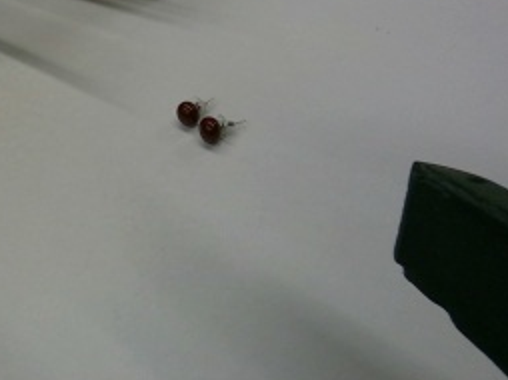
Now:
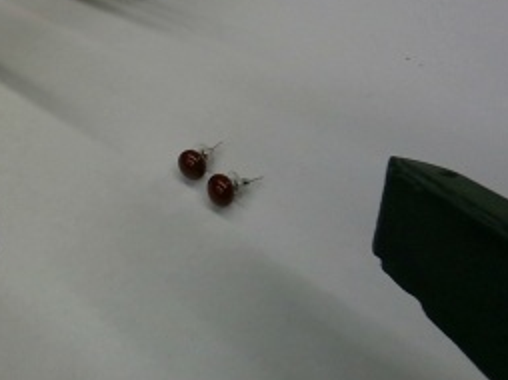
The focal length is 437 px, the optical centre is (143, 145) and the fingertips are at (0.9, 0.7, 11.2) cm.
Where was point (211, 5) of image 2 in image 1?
[212, 0]
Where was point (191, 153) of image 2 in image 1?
[187, 103]
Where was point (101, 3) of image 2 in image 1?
[121, 5]
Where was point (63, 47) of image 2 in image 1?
[88, 39]
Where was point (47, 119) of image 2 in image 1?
[73, 92]
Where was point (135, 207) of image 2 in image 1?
[140, 148]
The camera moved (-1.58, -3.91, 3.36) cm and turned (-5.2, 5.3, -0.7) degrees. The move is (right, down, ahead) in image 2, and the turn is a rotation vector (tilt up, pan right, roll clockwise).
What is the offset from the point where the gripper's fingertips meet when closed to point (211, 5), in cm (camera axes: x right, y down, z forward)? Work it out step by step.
In image 1: (212, 0)
Lens distortion: small
Corrected for the turn = (212, 0) rotated by (5.2, -5.3, 0.7) degrees = (175, -43)
Shift in y = -43 - 5 = -48 px
Pixels from centre = -43 - 145 = -188 px
Depth = (focal length * move down - pixels from centre * move ahead) / shift = (437 * (-3.91) - (-188) * 3.36) / (-48) = (-1708.67 - (-631.68)) / (-48) = -1076.99 / (-48) = 22.4 cm
Right of the camera = (x - centre x) * depth / focal length = (211 - 143) * 22.4 / 437 = 3.5 cm
Down from the camera = (y - centre y) * depth / focal length = (5 - 145) * 22.4 / 437 = -7.2 cm
Offset = (right, down, depth) - fingertips = (3.5, -7.2, 22.4) - (0.9, 0.7, 11.2) = (2.6, -7.9, 11.2) cm
Between the fingers? no
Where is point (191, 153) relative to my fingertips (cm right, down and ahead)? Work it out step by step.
In image 1: (187, 103)
Lens distortion: small
Corrected for the turn = (187, 103) rotated by (5.2, -5.3, 0.7) degrees = (147, 63)
Shift in y = 63 - 153 = -90 px
Pixels from centre = 63 - 145 = -82 px
Depth = (focal length * move down - pixels from centre * move ahead) / shift = (437 * (-3.91) - (-82) * 3.36) / (-90) = (-1708.67 - (-275.52)) / (-90) = -1433.15 / (-90) = 15.9 cm
Right of the camera = (x - centre x) * depth / focal length = (191 - 143) * 15.9 / 437 = 1.7 cm
Down from the camera = (y - centre y) * depth / focal length = (153 - 145) * 15.9 / 437 = 0.3 cm
Offset = (right, down, depth) - fingertips = (1.7, 0.3, 15.9) - (0.9, 0.7, 11.2) = (0.8, -0.4, 4.7) cm
Between the fingers? no
